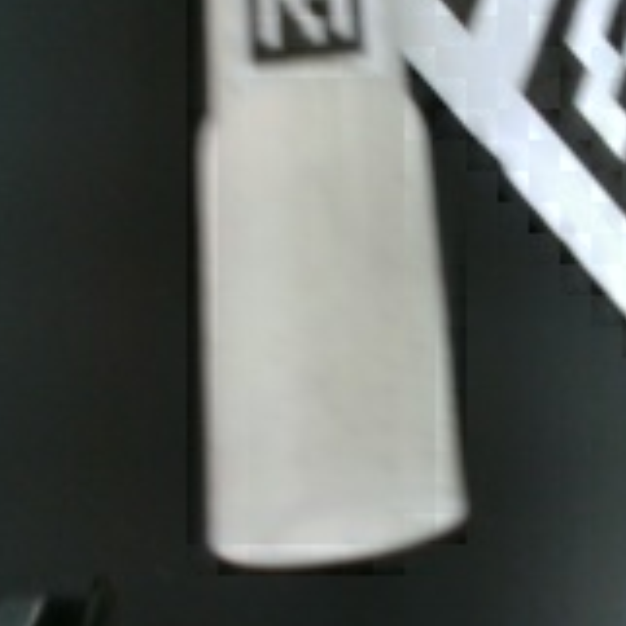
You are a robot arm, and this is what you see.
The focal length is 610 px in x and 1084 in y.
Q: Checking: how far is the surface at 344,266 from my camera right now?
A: 9.4 centimetres
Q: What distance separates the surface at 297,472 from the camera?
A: 8.9 centimetres
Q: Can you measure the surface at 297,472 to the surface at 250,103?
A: 3.6 centimetres
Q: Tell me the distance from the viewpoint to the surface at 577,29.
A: 14.1 centimetres
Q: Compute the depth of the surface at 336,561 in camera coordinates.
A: 13.2 centimetres
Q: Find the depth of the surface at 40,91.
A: 14.3 centimetres
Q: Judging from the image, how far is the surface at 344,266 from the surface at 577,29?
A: 8.1 centimetres
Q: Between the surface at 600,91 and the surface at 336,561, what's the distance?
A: 8.6 centimetres
